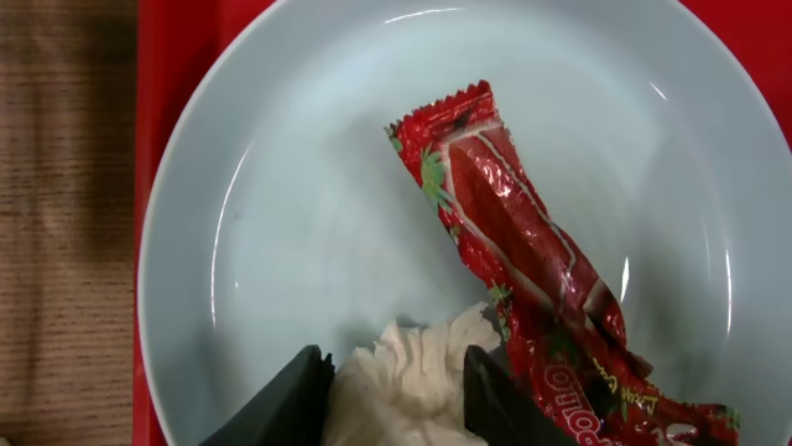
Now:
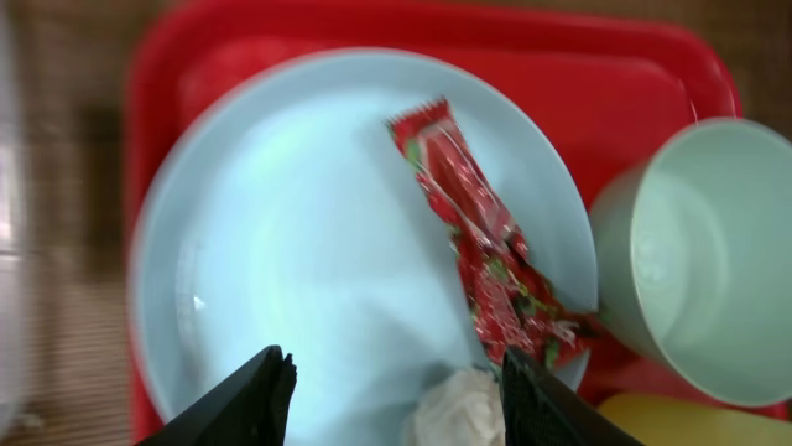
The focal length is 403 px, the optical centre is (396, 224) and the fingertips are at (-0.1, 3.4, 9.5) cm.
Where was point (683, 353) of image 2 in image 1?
out of view
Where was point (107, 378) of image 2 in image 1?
[105, 394]
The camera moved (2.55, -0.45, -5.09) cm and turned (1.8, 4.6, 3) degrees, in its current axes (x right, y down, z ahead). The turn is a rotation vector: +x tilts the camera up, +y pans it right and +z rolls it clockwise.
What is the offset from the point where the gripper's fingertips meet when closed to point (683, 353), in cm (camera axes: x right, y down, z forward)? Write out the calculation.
Match in image 1: out of view, so can't triangulate
Estimated depth ~ 18.8 cm
Right of the camera ~ 13.6 cm
Down from the camera ~ 6.1 cm
From the fingertips = (right, down, depth) - fingertips = (13.6, 6.1, 18.8) - (-0.1, 3.4, 9.5) = (13.7, 2.7, 9.3) cm
Is that point where the fingertips would close? no
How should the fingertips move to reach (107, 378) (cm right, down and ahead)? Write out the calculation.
Match in image 1: (105, 394)
Lens distortion: small
With the camera's turn undone = (105, 394) rotated by (-1.8, -4.6, -3) degrees = (58, 438)
Shift in y = 438 - 378 = 60 px
Pixels from centre = 438 - 224 = 214 px
Depth = (focal length * move down - pixels from centre * move ahead) / shift = (403 * (-0.45) - 214 * (-5.09)) / 60 = (-181.35 - (-1089.26)) / 60 = 907.91 / 60 = 15.1 cm
Right of the camera ~ -11.0 cm
Down from the camera ~ 5.9 cm
From the fingertips = (right, down, depth) - fingertips = (-11.0, 5.9, 15.1) - (-0.1, 3.4, 9.5) = (-10.9, 2.5, 5.6) cm
Is that point where the fingertips would close? no
